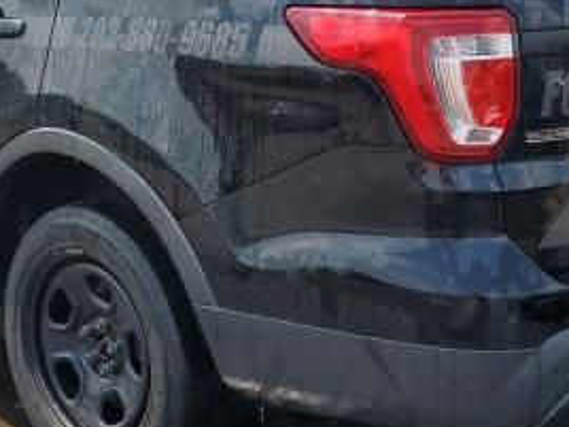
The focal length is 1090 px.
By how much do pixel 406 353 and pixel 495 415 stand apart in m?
0.22

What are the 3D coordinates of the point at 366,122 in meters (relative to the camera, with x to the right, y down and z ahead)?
(0.18, -0.20, 2.37)

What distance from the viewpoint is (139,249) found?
2841 millimetres

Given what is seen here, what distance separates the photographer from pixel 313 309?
2.50 m

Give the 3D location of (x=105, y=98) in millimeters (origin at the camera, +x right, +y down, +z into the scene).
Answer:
(-468, -299, 2806)

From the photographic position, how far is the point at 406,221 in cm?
236

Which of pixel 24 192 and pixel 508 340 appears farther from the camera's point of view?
pixel 24 192

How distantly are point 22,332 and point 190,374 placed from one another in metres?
0.70

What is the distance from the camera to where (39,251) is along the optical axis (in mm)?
3096

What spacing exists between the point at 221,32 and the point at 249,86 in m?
0.16

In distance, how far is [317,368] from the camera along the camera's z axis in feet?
8.35

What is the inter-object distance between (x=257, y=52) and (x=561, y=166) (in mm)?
716

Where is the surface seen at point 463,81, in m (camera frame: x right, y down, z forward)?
(0.37, -0.28, 2.30)

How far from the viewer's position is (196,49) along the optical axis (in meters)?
2.61

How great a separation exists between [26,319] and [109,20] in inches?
38.1

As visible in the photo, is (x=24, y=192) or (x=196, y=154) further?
(x=24, y=192)

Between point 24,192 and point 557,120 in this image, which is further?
point 24,192

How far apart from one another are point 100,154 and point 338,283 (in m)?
0.78

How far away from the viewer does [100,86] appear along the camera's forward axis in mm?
2818

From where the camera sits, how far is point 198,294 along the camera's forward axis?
106 inches

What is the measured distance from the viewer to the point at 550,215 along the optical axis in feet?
7.82
